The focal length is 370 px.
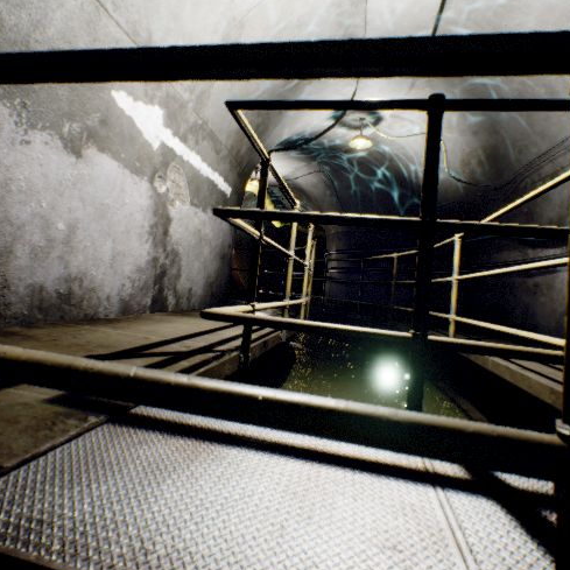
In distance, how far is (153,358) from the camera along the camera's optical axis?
183cm

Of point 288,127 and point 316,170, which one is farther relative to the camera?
point 316,170

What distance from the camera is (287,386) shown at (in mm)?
4936

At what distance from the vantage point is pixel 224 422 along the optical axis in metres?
1.16

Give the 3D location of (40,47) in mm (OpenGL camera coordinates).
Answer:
(-1487, 1446, -2126)

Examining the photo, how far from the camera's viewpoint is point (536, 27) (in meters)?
3.83

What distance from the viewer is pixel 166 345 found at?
219 cm

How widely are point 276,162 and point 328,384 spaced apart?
20.9 feet

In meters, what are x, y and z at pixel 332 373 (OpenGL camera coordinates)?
(0.82, -1.51, -6.65)

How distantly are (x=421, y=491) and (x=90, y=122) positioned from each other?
2971 millimetres

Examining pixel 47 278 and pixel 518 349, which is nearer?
pixel 518 349

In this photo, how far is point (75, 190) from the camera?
8.55 feet

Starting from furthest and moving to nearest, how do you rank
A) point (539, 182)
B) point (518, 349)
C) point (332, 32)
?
point (539, 182) → point (332, 32) → point (518, 349)

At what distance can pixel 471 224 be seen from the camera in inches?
57.2

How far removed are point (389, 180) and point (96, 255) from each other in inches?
294

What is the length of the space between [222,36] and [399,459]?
4179 millimetres

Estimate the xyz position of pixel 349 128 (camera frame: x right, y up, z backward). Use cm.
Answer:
(130, 320, -741)

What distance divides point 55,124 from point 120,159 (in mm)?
699

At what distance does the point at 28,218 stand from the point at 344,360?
6714 mm

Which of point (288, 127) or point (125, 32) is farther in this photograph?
point (288, 127)

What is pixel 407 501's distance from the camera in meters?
0.83

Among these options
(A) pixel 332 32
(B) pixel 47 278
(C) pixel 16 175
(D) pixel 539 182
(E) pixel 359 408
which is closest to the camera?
(E) pixel 359 408

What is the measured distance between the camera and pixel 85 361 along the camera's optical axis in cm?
52
